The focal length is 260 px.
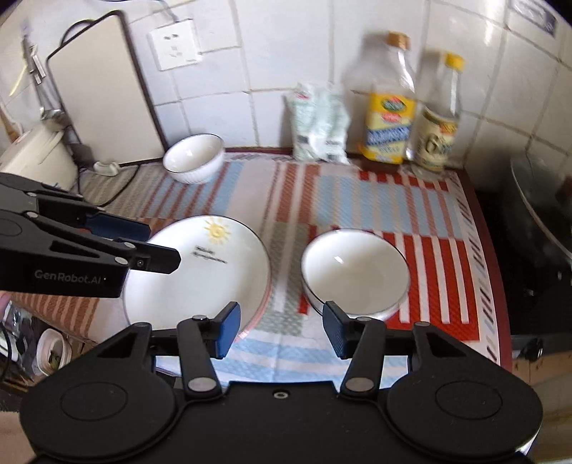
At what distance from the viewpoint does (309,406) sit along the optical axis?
52 millimetres

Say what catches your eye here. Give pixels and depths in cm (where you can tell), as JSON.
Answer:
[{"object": "striped mat", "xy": [357, 200], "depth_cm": 42.5}, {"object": "white plate", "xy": [200, 275], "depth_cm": 36.3}, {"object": "white ribbed bowl", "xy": [195, 159], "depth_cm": 48.2}, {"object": "dark-rimmed bowl", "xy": [354, 273]}]

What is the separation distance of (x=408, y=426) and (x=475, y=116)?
548 mm

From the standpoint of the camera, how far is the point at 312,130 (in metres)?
0.434

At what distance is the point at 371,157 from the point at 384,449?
0.463 metres

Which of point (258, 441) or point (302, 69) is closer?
point (258, 441)

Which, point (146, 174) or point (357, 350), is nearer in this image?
point (357, 350)

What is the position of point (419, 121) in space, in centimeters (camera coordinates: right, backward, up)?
(25.1, -39.9, 23.1)

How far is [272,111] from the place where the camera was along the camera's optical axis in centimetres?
46.0

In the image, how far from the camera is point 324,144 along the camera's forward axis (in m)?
0.444

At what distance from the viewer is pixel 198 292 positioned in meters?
0.352

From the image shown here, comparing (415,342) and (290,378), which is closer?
(415,342)

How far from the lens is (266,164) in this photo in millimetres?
492

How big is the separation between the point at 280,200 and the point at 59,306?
1.492 feet

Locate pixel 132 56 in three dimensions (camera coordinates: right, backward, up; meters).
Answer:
(-0.273, -0.339, 0.355)

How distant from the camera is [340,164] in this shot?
0.474 metres

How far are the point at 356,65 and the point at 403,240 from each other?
0.971ft

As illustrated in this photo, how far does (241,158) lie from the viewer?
51.0 cm
